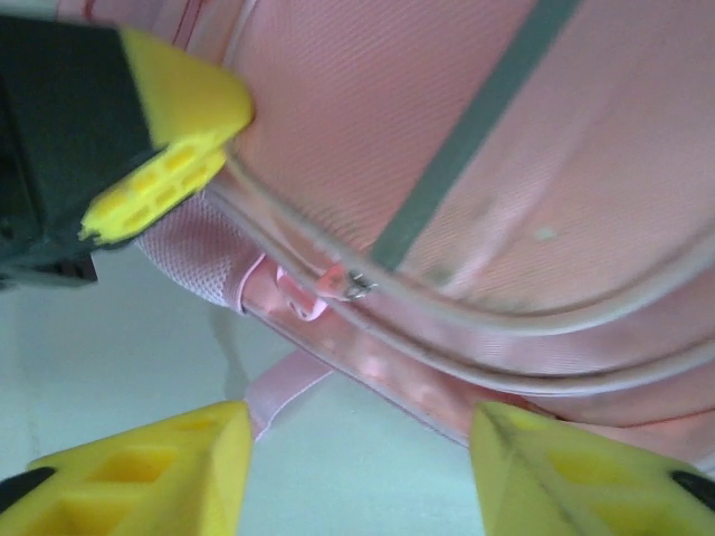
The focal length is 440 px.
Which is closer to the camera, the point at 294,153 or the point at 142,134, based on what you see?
the point at 142,134

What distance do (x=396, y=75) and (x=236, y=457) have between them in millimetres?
114

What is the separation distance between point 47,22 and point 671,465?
168 millimetres

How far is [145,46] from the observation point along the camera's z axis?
0.124 metres

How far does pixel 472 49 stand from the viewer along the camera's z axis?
125mm

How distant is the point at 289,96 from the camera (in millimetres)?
152

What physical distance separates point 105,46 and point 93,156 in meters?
0.032

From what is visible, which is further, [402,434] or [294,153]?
[402,434]

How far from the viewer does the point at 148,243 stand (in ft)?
0.685

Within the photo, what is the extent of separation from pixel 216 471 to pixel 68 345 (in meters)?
0.374

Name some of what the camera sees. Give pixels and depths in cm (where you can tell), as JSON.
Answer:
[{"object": "small metal slider", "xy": [355, 286]}, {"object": "loose strap", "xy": [293, 391], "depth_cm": 27.3}]

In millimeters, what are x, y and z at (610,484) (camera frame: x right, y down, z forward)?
(40, 34, 67)

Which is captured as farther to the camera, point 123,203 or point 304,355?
point 304,355

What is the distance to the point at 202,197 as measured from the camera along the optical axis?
203 mm

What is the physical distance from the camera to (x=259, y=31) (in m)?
0.158

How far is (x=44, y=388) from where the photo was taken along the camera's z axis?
15.25 inches

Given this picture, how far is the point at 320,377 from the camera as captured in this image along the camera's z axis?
0.261 meters

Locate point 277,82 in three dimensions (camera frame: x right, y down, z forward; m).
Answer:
(-0.027, -0.066, 0.154)
